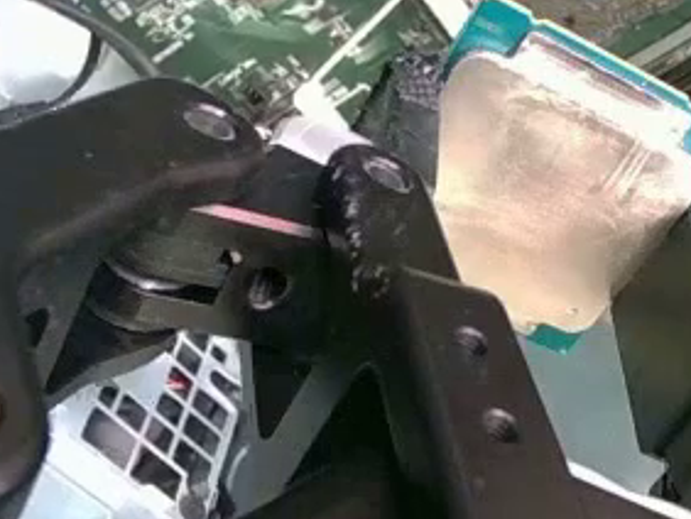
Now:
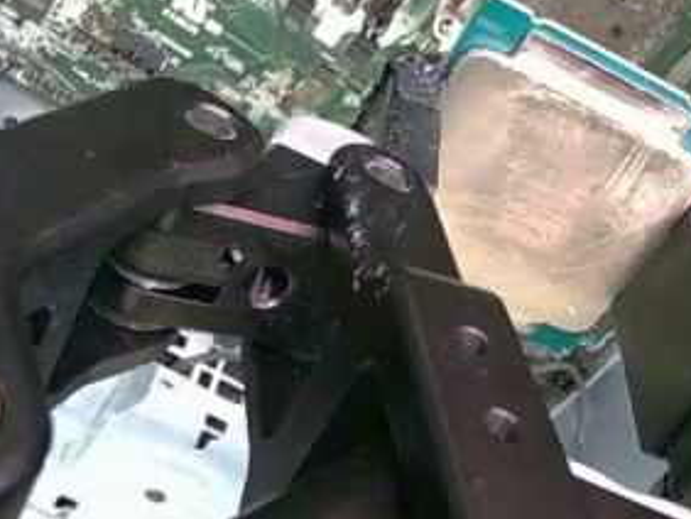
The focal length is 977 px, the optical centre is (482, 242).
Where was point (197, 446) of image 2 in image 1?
hidden
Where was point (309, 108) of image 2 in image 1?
[256, 6]
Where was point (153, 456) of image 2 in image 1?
hidden
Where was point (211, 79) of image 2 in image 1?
out of view
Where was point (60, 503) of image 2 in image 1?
out of view
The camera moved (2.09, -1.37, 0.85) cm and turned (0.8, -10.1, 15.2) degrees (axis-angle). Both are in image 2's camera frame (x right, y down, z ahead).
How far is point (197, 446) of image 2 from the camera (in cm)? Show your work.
In image 1: hidden, so can't triangulate
Estimated depth ≈ 27.3 cm
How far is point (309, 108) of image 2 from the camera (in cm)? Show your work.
In image 1: (256, 6)
Lens distortion: small
Without the rotation = (256, 6) rotated by (-0.8, 10.1, -15.2) degrees = (381, 70)
Disparity in x = 381 − 309 = 72 px
Pixels from centre = 381 − 482 = -101 px
Depth = (focal length × move right − pixels from centre × move ahead) / disparity = (977 × 2.09 − (-101) × 0.85) / 72 = (2041.93 − (-85.85)) / 72 = 2127.78 / 72 = 29.6 cm
